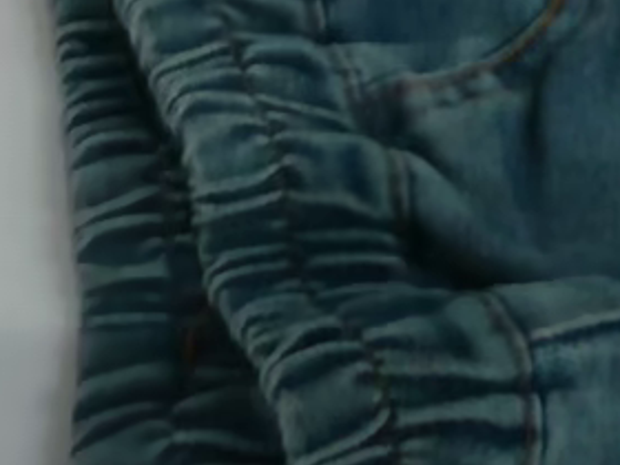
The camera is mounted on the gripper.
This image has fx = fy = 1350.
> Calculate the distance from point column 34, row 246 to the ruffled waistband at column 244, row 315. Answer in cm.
4.3
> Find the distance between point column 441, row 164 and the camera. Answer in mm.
261
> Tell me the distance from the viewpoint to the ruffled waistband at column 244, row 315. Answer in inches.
9.0
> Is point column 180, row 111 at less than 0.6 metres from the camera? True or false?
true
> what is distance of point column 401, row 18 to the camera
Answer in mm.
277
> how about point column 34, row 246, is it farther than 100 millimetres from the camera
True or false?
true
